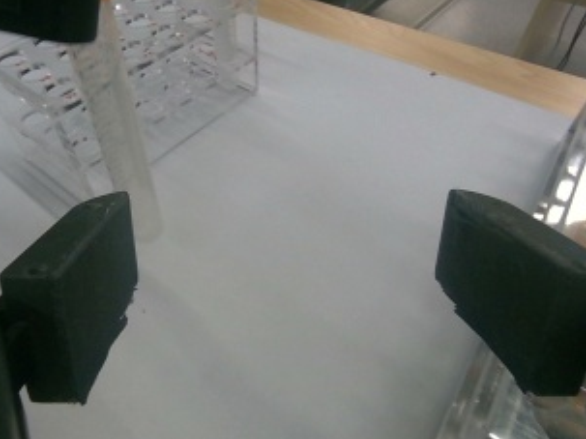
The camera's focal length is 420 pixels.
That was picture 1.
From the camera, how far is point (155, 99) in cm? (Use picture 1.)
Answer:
around 25.1cm
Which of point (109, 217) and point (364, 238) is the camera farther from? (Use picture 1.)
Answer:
point (364, 238)
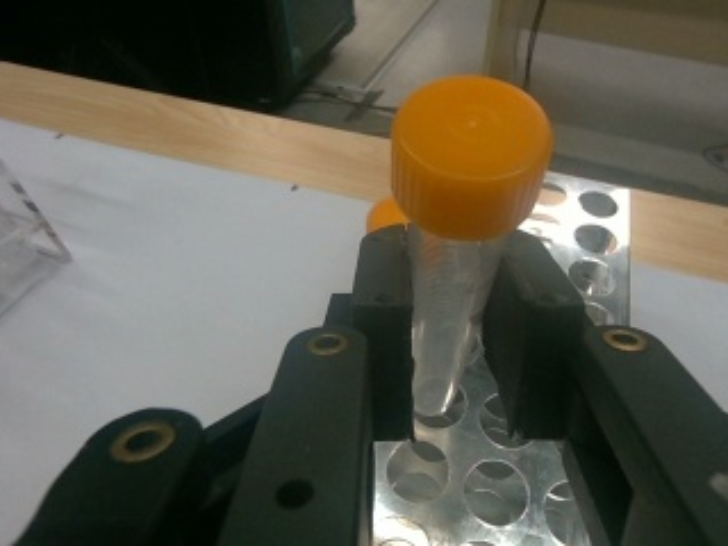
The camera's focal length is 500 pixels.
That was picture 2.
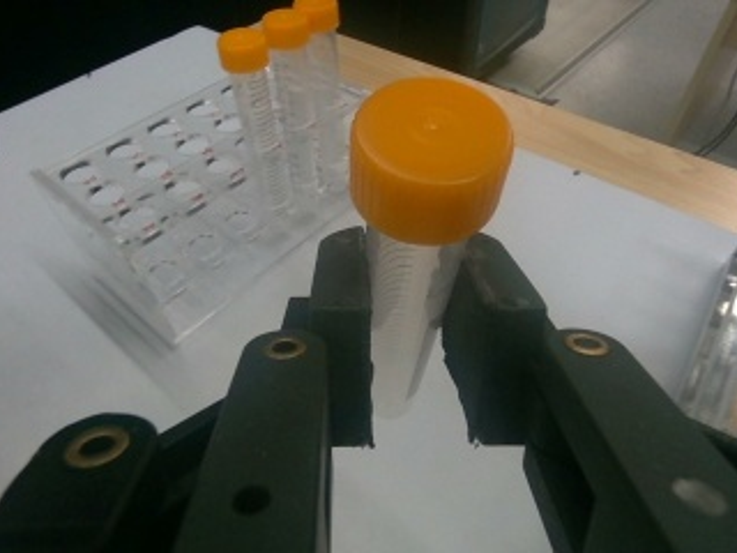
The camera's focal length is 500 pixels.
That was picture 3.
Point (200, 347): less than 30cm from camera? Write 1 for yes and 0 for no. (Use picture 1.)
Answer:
1
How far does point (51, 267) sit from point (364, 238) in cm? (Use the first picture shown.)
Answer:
around 19.1cm
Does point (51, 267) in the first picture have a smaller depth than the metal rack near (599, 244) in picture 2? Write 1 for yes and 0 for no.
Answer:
1
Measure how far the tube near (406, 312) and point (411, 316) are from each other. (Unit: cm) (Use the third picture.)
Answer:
around 0.2cm
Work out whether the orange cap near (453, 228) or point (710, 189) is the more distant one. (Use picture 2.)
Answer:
point (710, 189)
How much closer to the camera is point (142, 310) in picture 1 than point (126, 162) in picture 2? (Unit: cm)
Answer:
17.4cm
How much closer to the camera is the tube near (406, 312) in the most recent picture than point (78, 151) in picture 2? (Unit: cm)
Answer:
30.6cm
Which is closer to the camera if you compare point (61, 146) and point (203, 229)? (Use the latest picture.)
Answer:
point (203, 229)
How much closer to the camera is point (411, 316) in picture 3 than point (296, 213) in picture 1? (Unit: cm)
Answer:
16.3cm
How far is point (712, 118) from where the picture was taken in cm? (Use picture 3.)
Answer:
around 149.2cm
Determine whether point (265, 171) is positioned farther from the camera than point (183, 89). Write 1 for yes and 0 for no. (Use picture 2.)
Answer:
0
